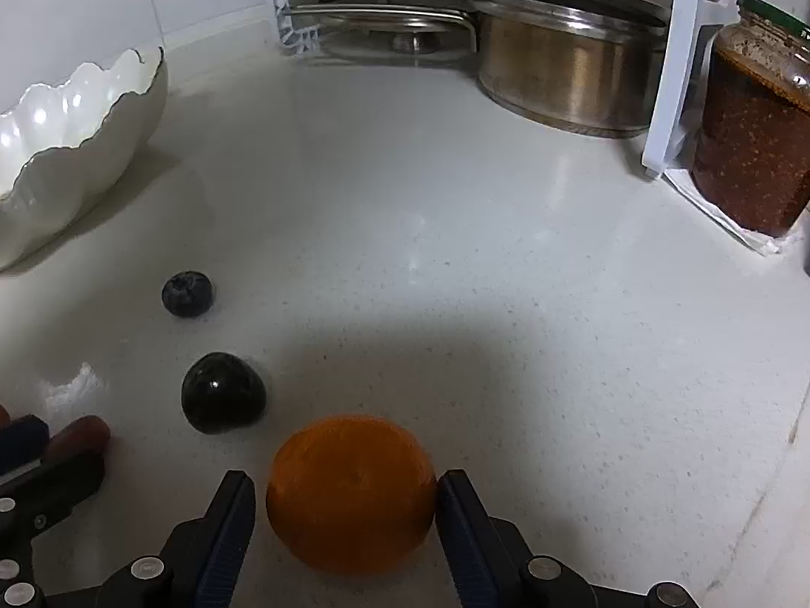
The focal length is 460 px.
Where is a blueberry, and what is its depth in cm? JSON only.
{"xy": [188, 295], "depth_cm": 18.5}
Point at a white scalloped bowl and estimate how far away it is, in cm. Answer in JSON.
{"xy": [49, 155], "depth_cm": 18.1}
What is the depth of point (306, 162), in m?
0.26
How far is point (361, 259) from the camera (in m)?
0.20
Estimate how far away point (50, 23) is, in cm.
29.3
